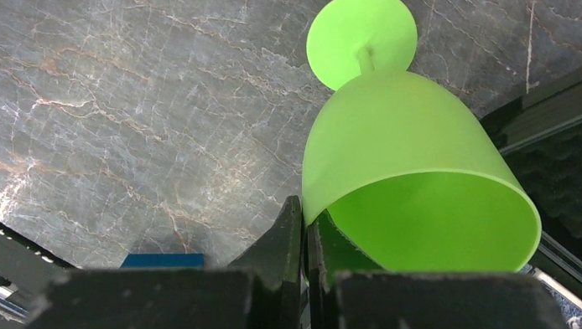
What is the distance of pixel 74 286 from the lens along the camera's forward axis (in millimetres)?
34

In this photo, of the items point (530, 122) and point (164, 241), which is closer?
point (530, 122)

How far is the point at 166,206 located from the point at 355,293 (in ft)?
0.96

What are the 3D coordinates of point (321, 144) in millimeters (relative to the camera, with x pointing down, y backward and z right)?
(-8, -136, 12)

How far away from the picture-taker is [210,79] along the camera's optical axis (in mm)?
269

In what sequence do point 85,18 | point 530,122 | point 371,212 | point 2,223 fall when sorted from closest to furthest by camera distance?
point 371,212 < point 530,122 < point 85,18 < point 2,223

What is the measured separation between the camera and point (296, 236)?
0.330ft

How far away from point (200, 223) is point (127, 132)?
3.69 inches

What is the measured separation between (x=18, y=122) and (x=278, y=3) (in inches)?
8.26

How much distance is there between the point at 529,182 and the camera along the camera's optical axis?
24.6 centimetres

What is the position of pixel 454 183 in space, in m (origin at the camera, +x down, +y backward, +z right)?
(0.009, -0.159, 0.074)

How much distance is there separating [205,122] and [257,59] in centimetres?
6.3

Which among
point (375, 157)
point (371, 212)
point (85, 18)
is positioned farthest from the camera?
point (85, 18)

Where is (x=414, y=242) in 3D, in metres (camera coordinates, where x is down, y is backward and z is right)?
(0.035, -0.159, 0.055)

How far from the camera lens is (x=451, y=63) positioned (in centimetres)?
27.1

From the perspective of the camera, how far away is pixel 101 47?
0.850 feet

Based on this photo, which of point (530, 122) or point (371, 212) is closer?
point (371, 212)

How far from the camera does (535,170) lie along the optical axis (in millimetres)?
238

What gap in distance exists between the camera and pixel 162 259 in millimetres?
313

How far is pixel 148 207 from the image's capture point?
303 mm

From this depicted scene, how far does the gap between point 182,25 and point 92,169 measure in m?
0.13

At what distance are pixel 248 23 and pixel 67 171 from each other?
181mm

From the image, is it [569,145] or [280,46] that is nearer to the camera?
[569,145]
